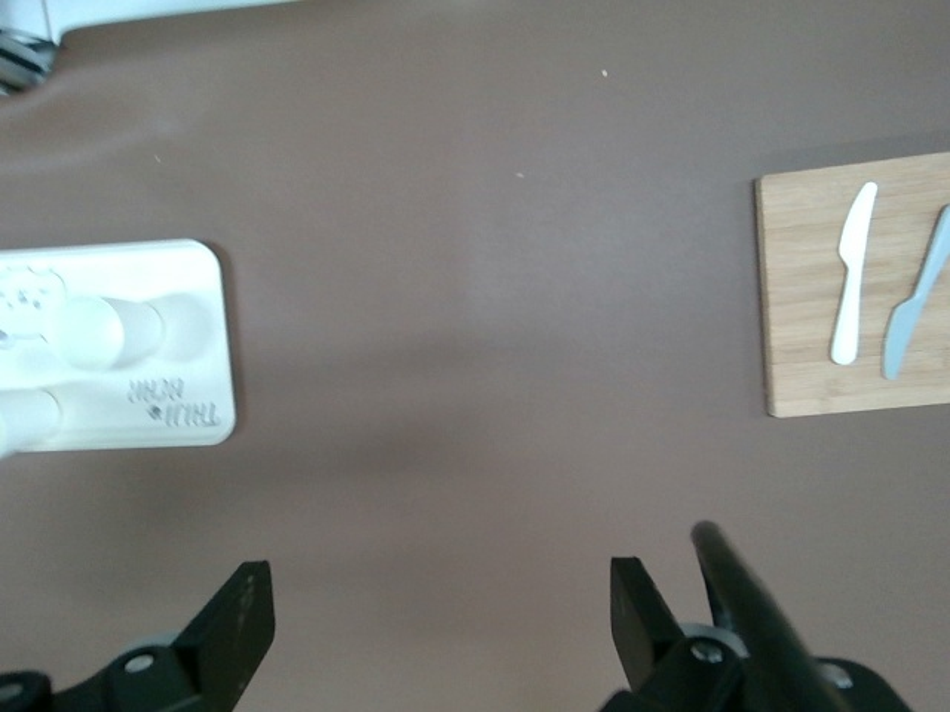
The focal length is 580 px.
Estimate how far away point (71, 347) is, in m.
0.543
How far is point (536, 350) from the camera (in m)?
0.597
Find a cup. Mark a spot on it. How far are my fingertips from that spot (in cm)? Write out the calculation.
Where the fingertips would meet: at (440, 567), depth ≈ 16.4 cm
Cup: at (97, 333), depth ≈ 54.2 cm
Forward = object depth − fingertip depth = 54.2 − 16.4 = 37.8 cm
Right of the fingertips ≈ -35.2 cm
Down from the fingertips ≈ -8.4 cm
Total distance = √(forward² + right² + down²) = √(37.8² + (-35.2)² + (-8.4)²) = 52.3 cm
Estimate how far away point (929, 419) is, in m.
0.573
